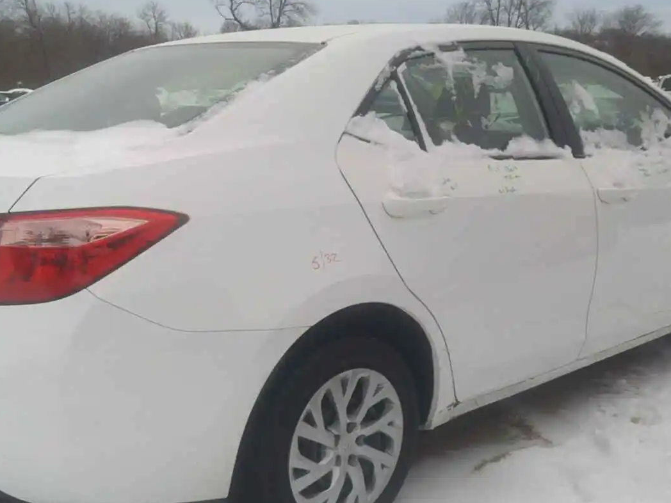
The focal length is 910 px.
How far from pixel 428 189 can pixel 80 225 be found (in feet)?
3.69

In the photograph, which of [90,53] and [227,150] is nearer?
[227,150]

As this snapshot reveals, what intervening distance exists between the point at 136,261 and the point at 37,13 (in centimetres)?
8470

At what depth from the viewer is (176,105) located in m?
2.76

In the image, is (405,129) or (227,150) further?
(405,129)

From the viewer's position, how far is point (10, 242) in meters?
2.14

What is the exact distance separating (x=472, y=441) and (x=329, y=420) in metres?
1.16

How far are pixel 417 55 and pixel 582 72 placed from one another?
99 cm

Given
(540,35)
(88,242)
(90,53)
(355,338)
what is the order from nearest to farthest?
(88,242), (355,338), (540,35), (90,53)

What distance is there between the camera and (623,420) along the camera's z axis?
374 centimetres

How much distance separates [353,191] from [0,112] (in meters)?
1.43

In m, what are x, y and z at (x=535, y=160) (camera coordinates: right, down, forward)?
(0.71, -0.32, 3.26)

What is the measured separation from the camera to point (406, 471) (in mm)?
2935

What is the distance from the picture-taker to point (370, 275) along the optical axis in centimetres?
262

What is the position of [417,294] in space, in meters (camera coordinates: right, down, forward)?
(0.25, 0.13, 2.78)

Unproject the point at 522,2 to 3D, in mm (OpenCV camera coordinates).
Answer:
(12107, -16070, 60140)

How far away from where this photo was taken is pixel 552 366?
3401 mm

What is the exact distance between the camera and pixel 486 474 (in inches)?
130

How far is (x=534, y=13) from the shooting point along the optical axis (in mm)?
59208

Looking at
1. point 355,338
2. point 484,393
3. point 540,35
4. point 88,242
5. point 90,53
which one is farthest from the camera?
point 90,53

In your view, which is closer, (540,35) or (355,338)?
(355,338)

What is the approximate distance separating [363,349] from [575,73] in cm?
169

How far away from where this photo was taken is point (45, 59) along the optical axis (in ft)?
251
